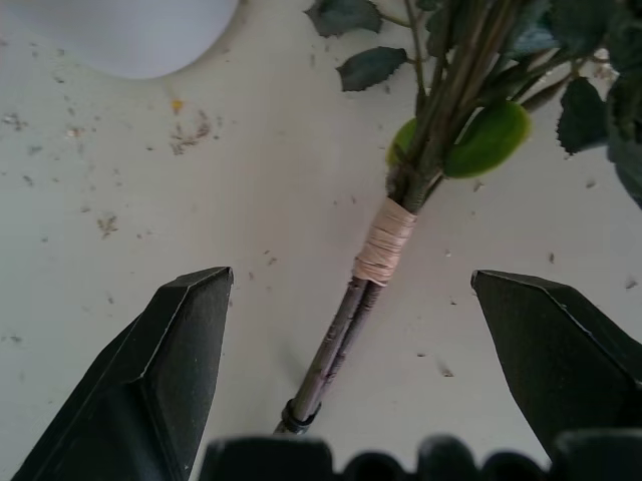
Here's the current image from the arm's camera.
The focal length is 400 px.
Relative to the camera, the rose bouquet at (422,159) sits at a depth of 11.8 cm.
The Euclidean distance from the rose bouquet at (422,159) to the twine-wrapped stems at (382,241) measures 2.9 cm.
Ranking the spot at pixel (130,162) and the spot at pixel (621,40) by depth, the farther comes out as the spot at pixel (130,162).
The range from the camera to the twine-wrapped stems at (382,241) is 13.0 cm.
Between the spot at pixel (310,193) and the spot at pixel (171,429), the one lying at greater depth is the spot at pixel (310,193).
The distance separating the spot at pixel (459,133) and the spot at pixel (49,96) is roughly 17.2 cm.
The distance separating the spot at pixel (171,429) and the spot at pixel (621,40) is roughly 11.8 cm.
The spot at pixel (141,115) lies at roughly 16.6 cm from the camera.
